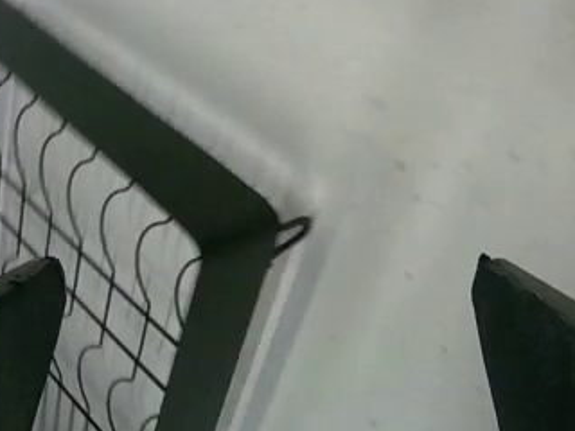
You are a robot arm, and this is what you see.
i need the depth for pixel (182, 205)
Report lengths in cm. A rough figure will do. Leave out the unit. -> 30
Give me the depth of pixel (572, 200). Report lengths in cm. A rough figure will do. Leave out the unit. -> 26
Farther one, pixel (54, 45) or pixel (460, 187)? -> pixel (54, 45)
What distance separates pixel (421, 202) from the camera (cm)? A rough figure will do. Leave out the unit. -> 30
